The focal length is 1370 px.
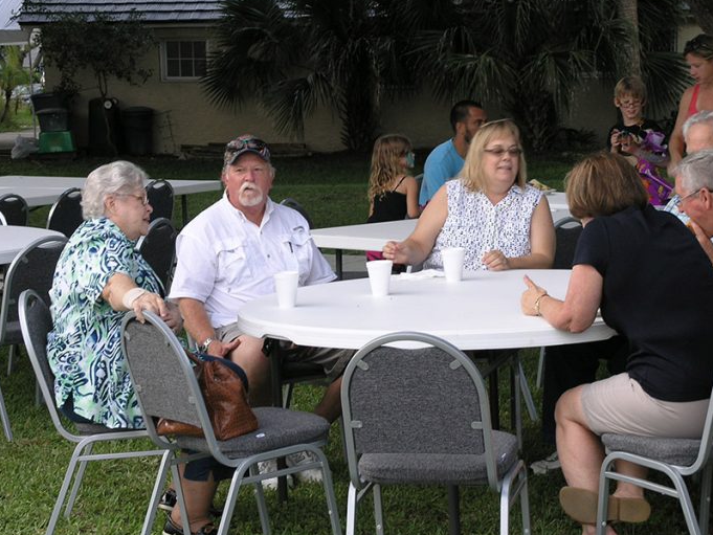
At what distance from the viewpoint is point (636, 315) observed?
159 inches

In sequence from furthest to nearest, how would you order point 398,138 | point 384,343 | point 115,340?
point 398,138
point 115,340
point 384,343

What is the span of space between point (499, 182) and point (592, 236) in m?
1.71

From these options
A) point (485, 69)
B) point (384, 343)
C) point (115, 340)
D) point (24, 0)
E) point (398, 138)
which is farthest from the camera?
point (24, 0)

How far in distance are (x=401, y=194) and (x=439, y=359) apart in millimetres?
4290

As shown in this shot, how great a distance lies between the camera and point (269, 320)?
4.35 meters

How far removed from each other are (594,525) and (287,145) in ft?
61.5

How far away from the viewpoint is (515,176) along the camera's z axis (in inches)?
230

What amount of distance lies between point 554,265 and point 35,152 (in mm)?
17775

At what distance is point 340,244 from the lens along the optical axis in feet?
22.2

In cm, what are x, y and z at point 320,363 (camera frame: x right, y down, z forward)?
(-14, 37, 526)

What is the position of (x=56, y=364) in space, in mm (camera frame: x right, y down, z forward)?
(-1021, 331, 4651)

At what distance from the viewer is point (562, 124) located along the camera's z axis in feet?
70.9

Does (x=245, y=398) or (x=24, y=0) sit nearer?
(x=245, y=398)

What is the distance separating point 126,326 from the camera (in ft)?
13.7

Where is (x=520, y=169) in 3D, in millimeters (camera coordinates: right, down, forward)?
(700, -419, 5848)

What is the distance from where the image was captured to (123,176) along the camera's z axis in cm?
480

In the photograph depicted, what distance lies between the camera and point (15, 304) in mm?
6032

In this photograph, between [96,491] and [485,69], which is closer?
[96,491]

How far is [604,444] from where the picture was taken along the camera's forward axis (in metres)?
4.15

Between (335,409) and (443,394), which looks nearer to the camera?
(443,394)

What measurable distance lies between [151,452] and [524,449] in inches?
69.1

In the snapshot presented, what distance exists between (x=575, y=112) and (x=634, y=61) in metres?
4.21
